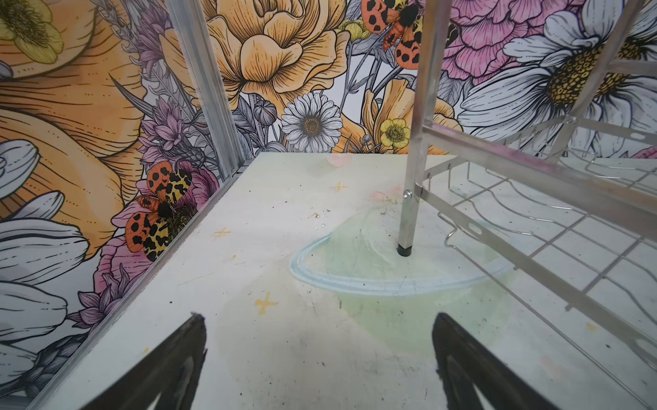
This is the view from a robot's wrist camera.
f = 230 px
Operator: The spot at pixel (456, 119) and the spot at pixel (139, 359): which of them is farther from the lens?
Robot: the spot at pixel (456, 119)
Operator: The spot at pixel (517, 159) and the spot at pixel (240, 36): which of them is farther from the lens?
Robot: the spot at pixel (240, 36)
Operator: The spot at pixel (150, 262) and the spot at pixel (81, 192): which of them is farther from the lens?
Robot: the spot at pixel (150, 262)
